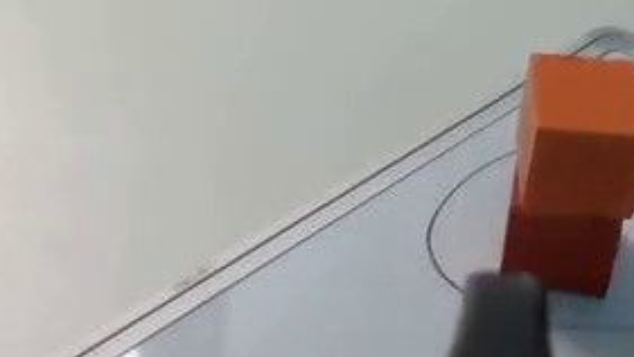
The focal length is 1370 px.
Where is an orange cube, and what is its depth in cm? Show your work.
Pixel: (585, 111)
Edge pixels: (577, 216), (590, 60)
Span in pixels = sqrt((590 - 577)^2 + (216 - 60)^2) = 157 px
Real span: about 6.7 cm
Depth = focal length * real span / span in pixels = 1370 * 6.7 / 157 = 58.5 cm
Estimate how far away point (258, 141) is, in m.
0.687
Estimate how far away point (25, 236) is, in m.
0.623
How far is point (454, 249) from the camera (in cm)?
64.1
